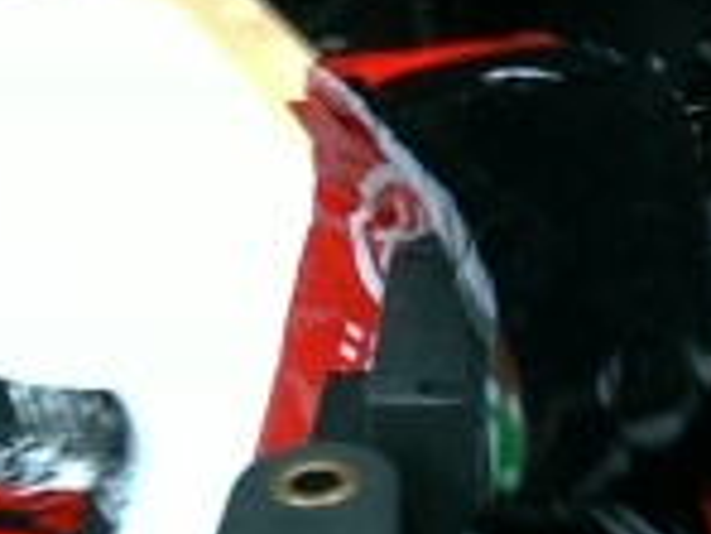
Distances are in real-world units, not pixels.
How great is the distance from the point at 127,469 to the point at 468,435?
0.286 m

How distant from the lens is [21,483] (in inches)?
13.25

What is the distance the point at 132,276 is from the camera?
429 millimetres

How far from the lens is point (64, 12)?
570 millimetres

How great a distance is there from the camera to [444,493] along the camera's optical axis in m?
0.077

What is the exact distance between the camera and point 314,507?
6.9cm

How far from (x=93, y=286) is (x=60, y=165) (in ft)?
0.258

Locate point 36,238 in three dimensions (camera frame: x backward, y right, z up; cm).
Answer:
(-43.4, -12.6, 1.2)

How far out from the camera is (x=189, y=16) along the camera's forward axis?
620mm

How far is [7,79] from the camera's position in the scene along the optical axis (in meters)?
0.514

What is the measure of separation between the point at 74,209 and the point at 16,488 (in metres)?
0.150

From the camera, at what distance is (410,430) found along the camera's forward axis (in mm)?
78

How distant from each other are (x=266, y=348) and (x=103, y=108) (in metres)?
0.170

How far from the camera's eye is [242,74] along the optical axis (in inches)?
22.69

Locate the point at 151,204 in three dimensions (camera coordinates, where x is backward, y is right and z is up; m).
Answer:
(-0.464, -0.087, 0.027)

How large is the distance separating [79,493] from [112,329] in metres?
0.081

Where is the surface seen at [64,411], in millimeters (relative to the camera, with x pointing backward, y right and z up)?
(-351, -92, -46)
